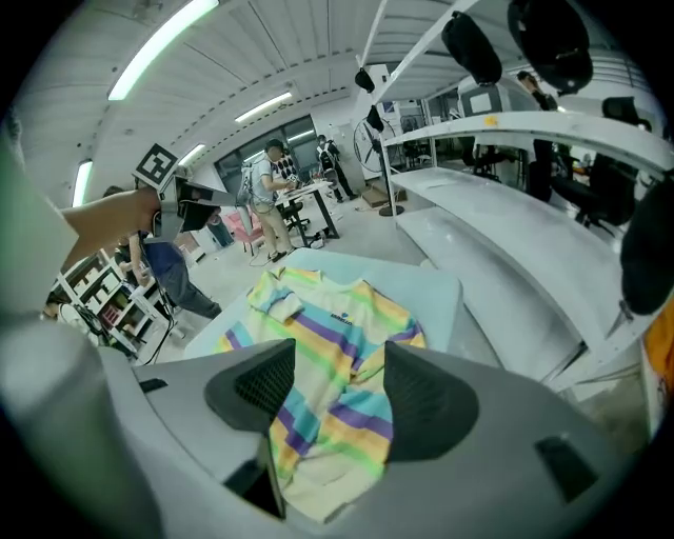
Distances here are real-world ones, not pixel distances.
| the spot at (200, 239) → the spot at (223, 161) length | 2.52 meters |
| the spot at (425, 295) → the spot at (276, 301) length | 0.38 meters |
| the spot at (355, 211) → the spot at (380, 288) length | 2.71 meters |
